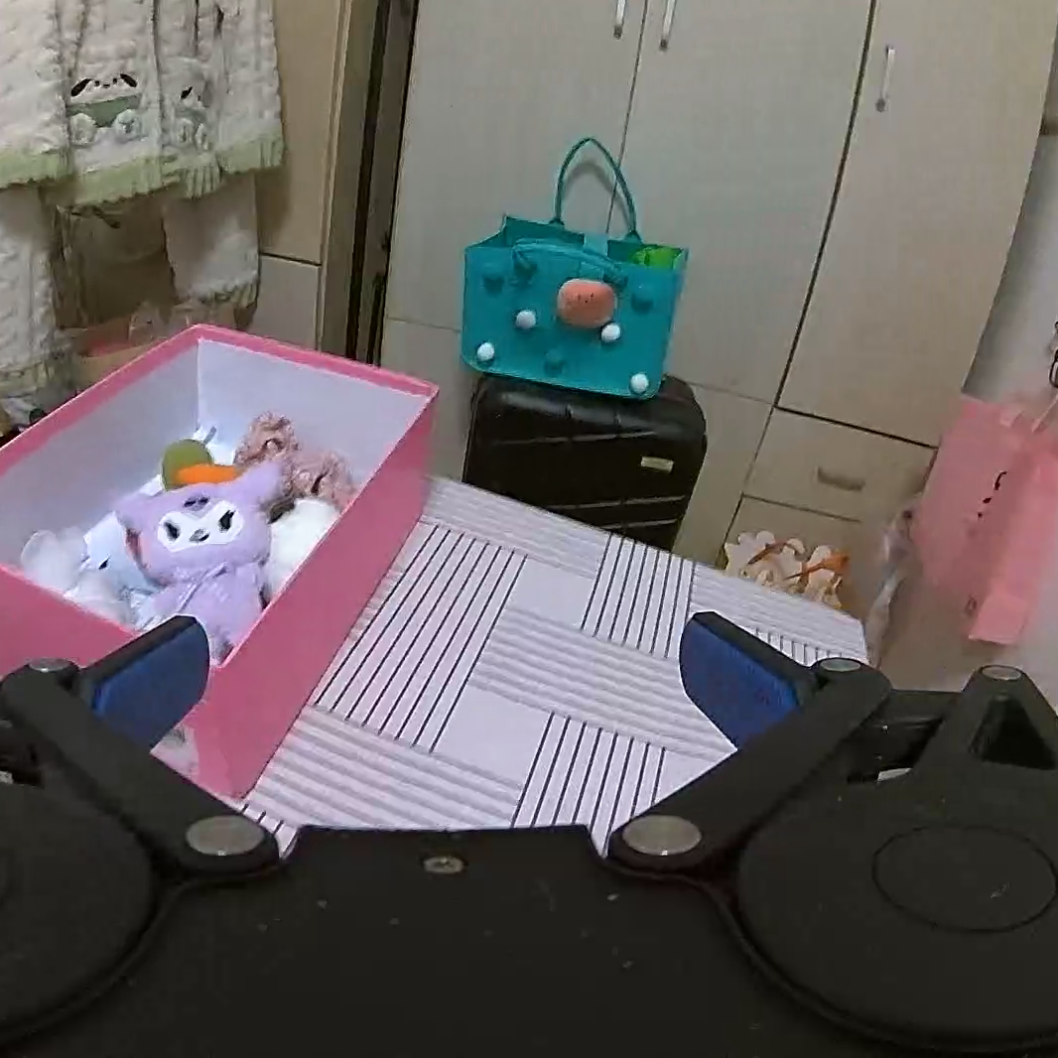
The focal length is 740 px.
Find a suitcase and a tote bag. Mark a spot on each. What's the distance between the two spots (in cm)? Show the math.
Suitcase: pixel (598, 460), depth ≈ 103.7 cm
Tote bag: pixel (1000, 477), depth ≈ 77.8 cm
Gap in the image plane ≈ 52.0 cm
Depth gap = 103.7 − 77.8 = 25.9 cm
Distance = √(gap in the image plane² + depth gap²) = √(52.0² + 25.9²) = 58.1 cm
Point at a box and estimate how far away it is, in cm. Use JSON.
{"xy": [74, 463], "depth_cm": 43.2}
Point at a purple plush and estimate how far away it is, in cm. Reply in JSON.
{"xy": [201, 540], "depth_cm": 38.2}
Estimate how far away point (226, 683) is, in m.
0.276
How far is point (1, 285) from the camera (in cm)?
91.7
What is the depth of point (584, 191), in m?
1.065
